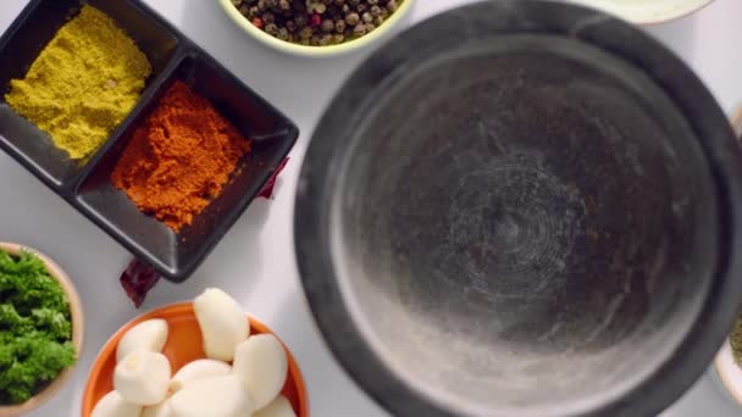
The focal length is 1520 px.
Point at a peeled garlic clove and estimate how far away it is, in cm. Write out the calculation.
Position in the image: (261, 367)
Edges: (258, 334), (265, 405)
Size in the image = √((265 − 258)² + (405 − 334)²) = 71 px
Real size ≈ 2.5 cm
Distance = focal length × real size ÷ size in the image = 1520 × 2.5 ÷ 71 = 53.5 cm
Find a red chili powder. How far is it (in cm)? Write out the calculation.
Position in the image: (180, 157)
Edges: (145, 212), (211, 105)
Size in the image = √((211 − 145)² + (212 − 105)²) = 126 px
Real size ≈ 4.6 cm
Distance = focal length × real size ÷ size in the image = 1520 × 4.6 ÷ 126 = 55.5 cm
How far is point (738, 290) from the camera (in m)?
0.46
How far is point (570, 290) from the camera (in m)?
0.50
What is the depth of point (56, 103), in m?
0.55
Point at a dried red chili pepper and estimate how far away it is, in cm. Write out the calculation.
Position in the image: (150, 277)
Edges: (126, 290), (288, 159)
Size in the image = √((288 − 126)² + (290 − 159)²) = 208 px
Real size ≈ 7.7 cm
Distance = focal length × real size ÷ size in the image = 1520 × 7.7 ÷ 208 = 56.3 cm
